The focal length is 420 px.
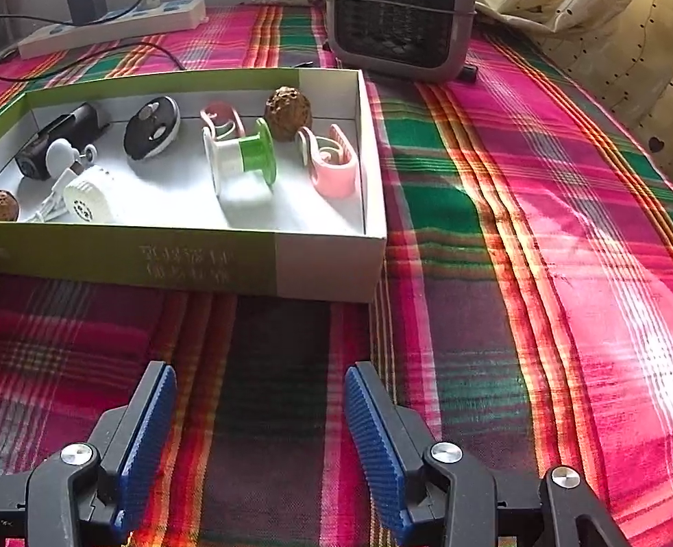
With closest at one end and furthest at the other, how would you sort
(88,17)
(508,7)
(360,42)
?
(360,42) → (88,17) → (508,7)

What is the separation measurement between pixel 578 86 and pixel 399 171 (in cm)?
31.6

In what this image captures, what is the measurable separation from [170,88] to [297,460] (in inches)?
8.95

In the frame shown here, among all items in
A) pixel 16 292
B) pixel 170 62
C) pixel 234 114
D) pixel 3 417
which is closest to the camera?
pixel 3 417

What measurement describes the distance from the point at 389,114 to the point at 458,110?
0.057 m

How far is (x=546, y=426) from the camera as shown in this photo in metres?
0.135

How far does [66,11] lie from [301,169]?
616 millimetres

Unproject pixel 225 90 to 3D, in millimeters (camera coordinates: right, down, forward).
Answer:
(-65, -114, 238)

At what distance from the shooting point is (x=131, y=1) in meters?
0.497

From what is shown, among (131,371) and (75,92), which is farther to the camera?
(75,92)

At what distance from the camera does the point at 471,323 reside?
16.4cm

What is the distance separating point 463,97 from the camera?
1.004 ft

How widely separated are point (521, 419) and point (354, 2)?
299 mm

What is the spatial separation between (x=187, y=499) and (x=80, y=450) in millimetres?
54

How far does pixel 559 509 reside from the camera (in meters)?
0.064

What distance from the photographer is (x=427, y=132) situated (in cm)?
26.1

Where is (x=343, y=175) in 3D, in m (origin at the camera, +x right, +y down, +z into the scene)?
(0.004, -0.046, 0.195)

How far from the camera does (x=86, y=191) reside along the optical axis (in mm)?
160

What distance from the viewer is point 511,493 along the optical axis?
75 mm

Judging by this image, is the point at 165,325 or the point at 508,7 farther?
the point at 508,7

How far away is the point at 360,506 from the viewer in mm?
115

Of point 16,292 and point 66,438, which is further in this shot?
point 16,292

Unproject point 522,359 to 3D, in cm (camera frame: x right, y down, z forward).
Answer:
(7.5, 3.3, 15.4)
